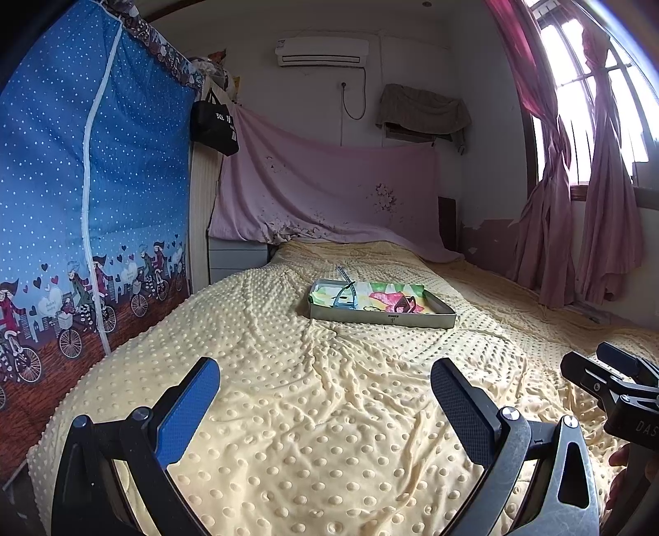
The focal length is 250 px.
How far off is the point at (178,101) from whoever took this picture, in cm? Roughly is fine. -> 86
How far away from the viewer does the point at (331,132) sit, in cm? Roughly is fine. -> 180
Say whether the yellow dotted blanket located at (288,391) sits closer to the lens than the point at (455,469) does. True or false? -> false
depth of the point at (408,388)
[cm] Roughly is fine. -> 32
